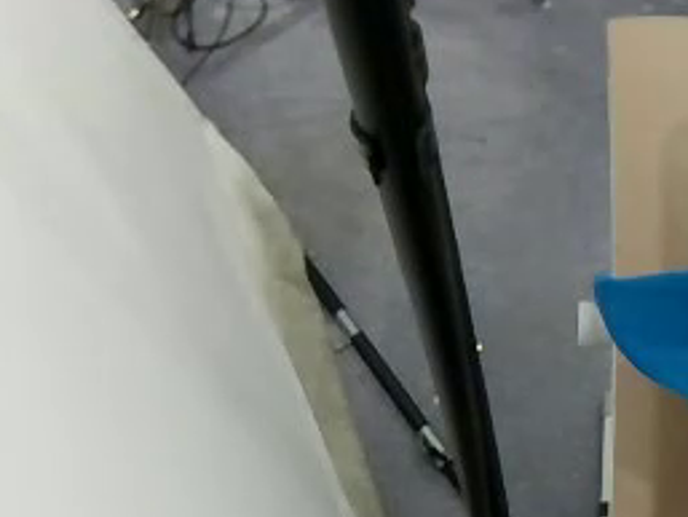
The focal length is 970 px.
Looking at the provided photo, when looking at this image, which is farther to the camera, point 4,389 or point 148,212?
point 148,212

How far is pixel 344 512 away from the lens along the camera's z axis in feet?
4.328

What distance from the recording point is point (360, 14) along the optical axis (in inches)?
11.63

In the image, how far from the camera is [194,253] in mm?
1111

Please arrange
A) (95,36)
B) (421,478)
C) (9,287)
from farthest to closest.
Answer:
(421,478)
(95,36)
(9,287)

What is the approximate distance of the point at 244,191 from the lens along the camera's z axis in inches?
64.86

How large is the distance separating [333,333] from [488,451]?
754mm

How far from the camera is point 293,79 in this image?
5.911ft

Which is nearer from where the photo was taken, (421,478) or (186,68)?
(421,478)

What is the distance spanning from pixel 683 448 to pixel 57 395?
0.350 m

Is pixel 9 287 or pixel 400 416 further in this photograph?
pixel 400 416

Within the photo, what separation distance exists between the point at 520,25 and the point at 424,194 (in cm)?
146.1

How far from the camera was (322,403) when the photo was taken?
1.462 m

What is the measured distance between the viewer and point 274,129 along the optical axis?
1.757 m

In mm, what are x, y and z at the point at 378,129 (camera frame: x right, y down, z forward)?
(13, -47, 352)

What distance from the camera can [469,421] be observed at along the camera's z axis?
0.681 m

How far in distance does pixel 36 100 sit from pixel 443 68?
112.5 centimetres

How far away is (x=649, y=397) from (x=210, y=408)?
418 mm

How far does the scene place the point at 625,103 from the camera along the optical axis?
627 mm

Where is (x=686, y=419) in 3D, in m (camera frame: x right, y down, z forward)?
(0.198, 0.089, 0.531)

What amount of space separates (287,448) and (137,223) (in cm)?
35.2

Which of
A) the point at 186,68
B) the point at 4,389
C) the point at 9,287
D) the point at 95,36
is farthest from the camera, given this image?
the point at 186,68

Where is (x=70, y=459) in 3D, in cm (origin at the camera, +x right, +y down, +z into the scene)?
(-14.3, 10.3, 48.6)
